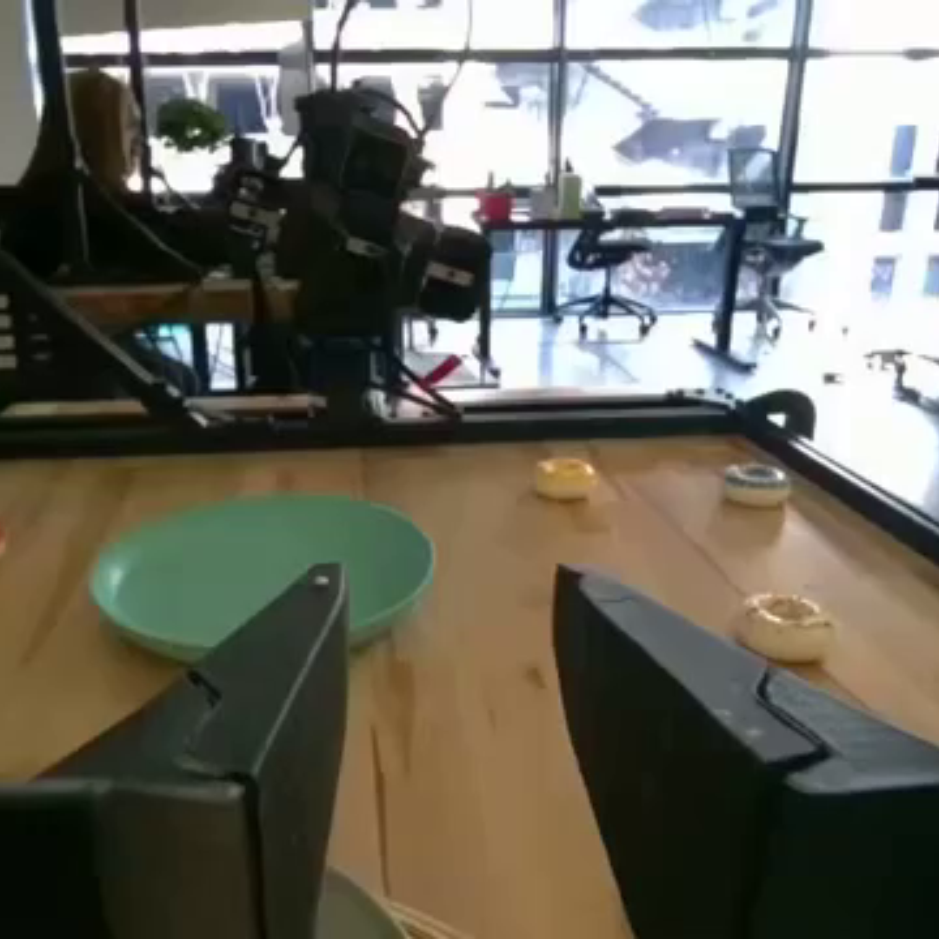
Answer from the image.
Input: Gripper needs clearance from the teal plate seen at x=202, y=564. Right or left?
Output: right
Input: Does a forward translation of 0.6 metres carry the gripper's fingertips past the point level with the teal plate seen at x=202, y=564?
Output: yes
